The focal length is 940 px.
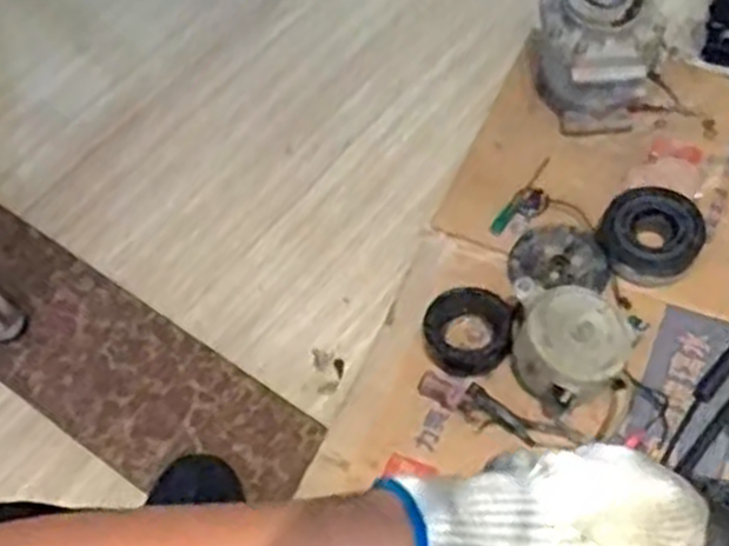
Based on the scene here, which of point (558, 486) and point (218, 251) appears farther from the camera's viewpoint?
point (218, 251)

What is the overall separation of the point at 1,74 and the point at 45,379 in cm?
47.2

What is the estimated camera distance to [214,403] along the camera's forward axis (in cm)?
95.7

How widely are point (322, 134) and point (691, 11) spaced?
514 mm

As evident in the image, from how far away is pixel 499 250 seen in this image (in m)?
1.007

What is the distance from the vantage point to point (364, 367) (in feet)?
3.106

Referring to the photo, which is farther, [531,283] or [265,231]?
[265,231]

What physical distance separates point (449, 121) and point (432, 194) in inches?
4.70

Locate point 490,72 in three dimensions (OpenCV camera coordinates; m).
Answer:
(0.160, -0.252, 1.189)

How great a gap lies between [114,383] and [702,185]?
66.2cm

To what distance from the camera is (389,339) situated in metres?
0.959

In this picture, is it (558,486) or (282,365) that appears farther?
(282,365)

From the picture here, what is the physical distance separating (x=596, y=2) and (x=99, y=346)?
2.088 feet

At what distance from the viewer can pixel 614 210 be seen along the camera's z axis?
98.7 centimetres

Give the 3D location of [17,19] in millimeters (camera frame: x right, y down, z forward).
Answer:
(-457, -336, 1340)

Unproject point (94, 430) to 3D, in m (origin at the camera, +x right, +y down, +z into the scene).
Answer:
(-0.264, 0.157, 0.959)

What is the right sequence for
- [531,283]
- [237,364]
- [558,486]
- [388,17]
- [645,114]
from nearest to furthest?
[558,486] < [531,283] < [237,364] < [645,114] < [388,17]

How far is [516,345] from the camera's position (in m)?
0.891

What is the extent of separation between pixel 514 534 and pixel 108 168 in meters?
0.940

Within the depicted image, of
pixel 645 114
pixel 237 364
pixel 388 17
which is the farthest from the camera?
pixel 388 17

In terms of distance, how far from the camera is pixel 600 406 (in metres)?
0.896

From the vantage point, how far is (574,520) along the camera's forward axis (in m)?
0.307

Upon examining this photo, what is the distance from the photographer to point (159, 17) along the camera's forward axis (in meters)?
1.314
